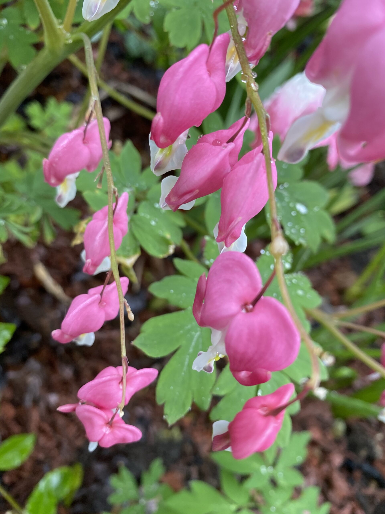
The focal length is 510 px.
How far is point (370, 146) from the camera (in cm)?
10.0
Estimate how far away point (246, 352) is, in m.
0.10
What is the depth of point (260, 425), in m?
0.11
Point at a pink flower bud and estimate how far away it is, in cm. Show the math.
Location: (246, 320)
Endpoints: (214, 262), (274, 370)
Size in the image = sqrt((274 - 214)^2 + (370 - 262)^2) = 124 px
Physical size: about 2.5 cm
Distance from the camera = focal length * physical size / size in the image = 510 * 2.5 / 124 = 10.3 cm
